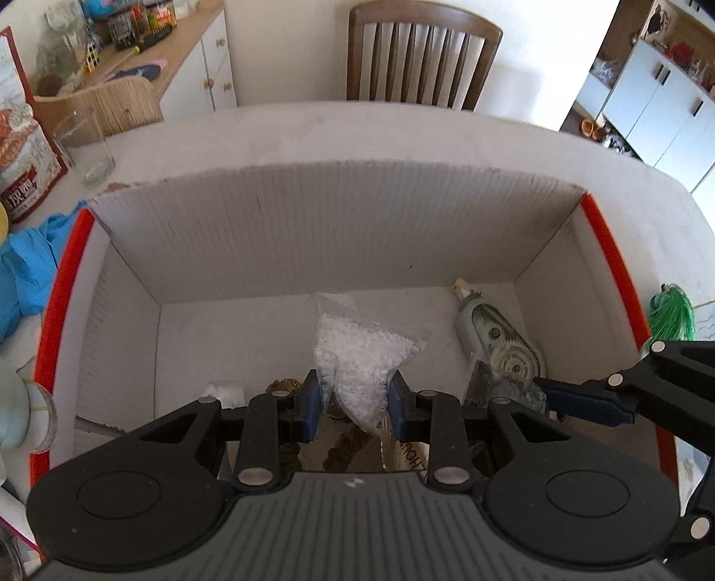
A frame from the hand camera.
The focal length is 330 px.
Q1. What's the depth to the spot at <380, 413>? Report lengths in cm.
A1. 14.3 cm

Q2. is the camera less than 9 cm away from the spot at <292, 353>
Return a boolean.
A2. False

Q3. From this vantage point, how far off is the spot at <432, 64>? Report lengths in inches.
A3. 32.3 in

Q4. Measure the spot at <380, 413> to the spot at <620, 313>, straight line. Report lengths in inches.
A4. 5.4 in

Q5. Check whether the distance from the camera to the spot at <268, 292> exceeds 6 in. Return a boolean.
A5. True

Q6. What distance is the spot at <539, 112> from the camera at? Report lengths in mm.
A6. 1066 mm

